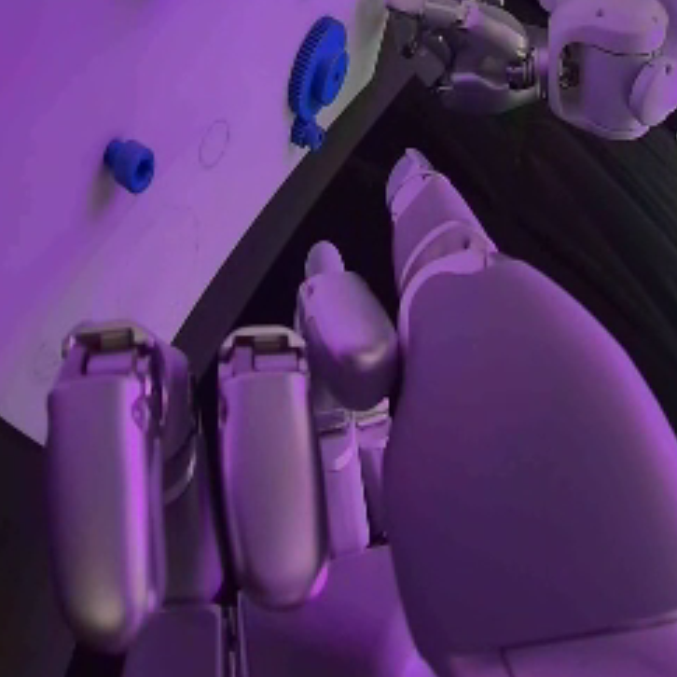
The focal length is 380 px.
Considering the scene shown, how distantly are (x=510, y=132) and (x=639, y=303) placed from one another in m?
0.640

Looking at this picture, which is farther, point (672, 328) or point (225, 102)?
point (672, 328)

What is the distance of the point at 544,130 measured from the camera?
3.889 ft

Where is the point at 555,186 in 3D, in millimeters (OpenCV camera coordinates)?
(697, -407, 1058)

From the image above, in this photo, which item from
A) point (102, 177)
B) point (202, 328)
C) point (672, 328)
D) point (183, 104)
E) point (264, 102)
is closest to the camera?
point (102, 177)

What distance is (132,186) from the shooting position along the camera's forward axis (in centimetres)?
11.6

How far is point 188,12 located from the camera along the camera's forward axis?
119 mm

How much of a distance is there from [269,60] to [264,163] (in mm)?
70

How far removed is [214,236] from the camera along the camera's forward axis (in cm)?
24.0

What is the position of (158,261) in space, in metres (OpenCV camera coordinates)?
(-0.096, -0.031, 0.191)

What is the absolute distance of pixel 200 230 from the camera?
0.723 ft

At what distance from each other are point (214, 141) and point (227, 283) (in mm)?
139

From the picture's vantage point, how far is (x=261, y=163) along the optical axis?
258mm

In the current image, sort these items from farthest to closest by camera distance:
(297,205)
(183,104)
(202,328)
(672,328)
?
(672,328)
(297,205)
(202,328)
(183,104)

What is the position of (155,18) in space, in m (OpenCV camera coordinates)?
(-0.067, -0.083, 0.105)

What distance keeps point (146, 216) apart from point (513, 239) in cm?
92.0

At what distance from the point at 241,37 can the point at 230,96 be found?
2.6cm

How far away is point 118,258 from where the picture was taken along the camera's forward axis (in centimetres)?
15.9

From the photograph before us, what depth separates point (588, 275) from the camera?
3.093ft

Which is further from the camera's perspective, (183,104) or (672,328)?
(672,328)

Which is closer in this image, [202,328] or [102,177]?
[102,177]

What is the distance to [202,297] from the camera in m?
0.282

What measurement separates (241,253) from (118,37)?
0.224 m
